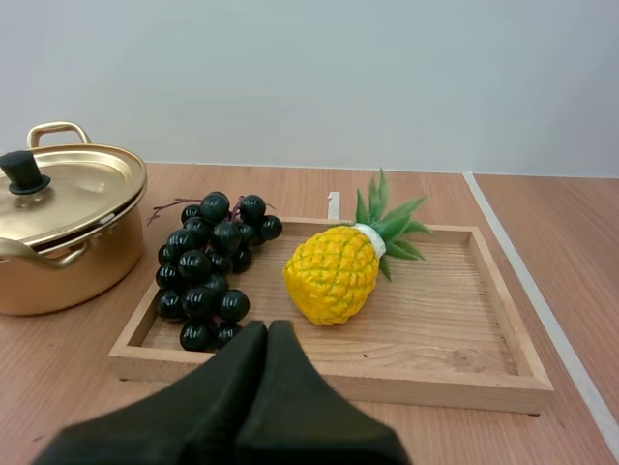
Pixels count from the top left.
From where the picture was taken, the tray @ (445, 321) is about 0.268 meters away.
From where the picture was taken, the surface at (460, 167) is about 0.465 meters away.
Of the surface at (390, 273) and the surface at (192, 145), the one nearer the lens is the surface at (390, 273).
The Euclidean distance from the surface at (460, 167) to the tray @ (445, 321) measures 0.261 meters.
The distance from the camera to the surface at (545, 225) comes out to 0.377 meters.
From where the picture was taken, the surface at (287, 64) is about 0.406 meters away.
